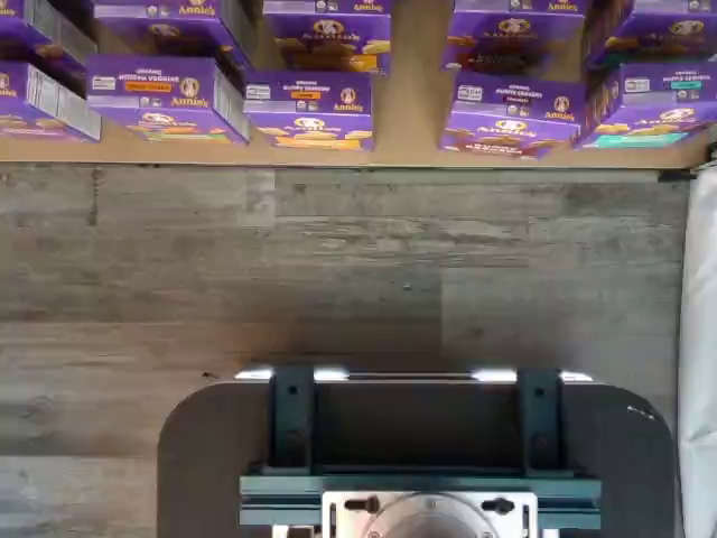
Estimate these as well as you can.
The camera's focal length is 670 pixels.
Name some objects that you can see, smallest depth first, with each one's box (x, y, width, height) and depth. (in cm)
purple snack box: [578, 62, 139, 86]; 71.0 cm
purple snack box: [440, 72, 145, 86]; 71.4 cm
purple snack box: [244, 72, 129, 78]; 72.0 cm
purple snack box: [87, 55, 163, 88]; 72.2 cm
purple snack box: [585, 0, 132, 67]; 73.4 cm
purple snack box: [94, 0, 163, 71]; 74.5 cm
purple snack box: [0, 61, 101, 81]; 75.7 cm
purple snack box: [0, 0, 97, 92]; 76.1 cm
purple snack box: [263, 0, 129, 74]; 76.4 cm
purple snack box: [443, 0, 146, 74]; 76.5 cm

